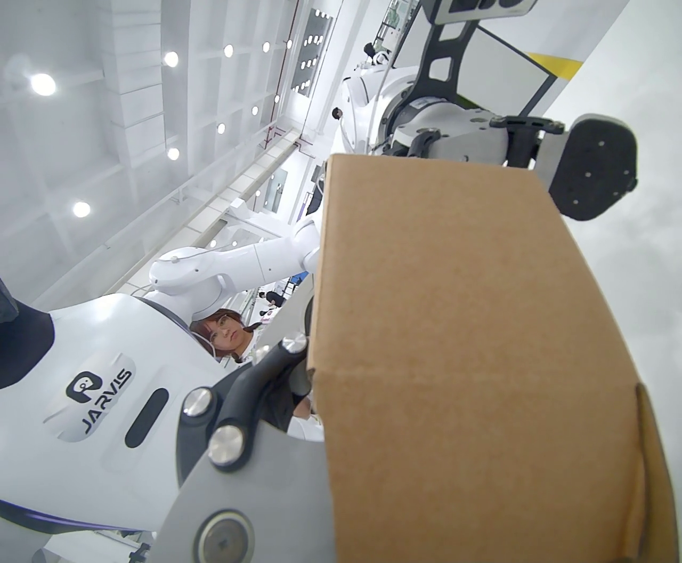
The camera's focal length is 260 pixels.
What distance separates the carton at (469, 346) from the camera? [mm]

58 mm

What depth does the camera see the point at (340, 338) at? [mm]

57 mm

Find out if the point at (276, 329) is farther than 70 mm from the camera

yep

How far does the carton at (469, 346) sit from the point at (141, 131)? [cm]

530.8 cm

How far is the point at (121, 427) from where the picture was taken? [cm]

26.3 cm

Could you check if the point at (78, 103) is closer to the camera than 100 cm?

nope

